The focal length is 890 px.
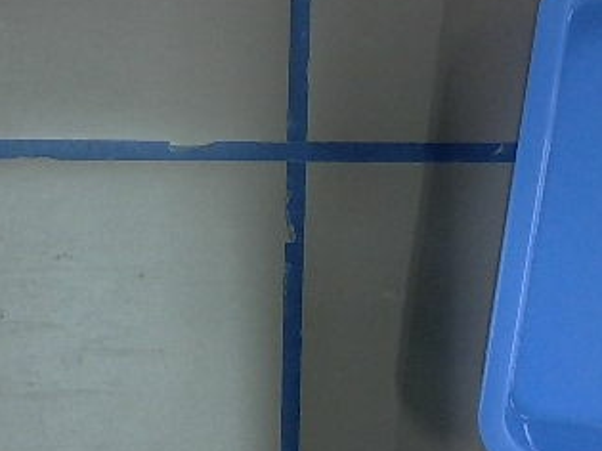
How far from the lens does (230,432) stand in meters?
0.469

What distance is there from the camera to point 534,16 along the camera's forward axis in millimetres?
446

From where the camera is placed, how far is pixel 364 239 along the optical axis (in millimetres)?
458

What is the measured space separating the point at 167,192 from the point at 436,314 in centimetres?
15.3

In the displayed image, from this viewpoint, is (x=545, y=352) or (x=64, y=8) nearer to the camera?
(x=64, y=8)

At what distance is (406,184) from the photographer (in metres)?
0.455

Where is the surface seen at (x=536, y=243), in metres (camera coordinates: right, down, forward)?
(0.119, 0.009, 0.463)

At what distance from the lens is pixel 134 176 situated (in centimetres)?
44.4

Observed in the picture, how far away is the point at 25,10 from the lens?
1.400ft

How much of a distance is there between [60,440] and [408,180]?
0.229m

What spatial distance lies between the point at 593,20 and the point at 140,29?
8.70 inches

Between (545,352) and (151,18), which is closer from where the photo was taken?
(151,18)

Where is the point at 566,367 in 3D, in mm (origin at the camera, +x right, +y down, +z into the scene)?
(139, 75, 475)

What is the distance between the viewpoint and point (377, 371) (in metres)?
0.470

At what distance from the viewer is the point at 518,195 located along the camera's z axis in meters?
0.429

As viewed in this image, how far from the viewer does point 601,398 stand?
47.9cm

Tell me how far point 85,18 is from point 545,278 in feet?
0.875

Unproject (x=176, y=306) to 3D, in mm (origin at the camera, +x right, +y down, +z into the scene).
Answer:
(-65, 42, 456)

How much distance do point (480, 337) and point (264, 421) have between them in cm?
12.2

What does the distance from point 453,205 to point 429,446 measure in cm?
13.0
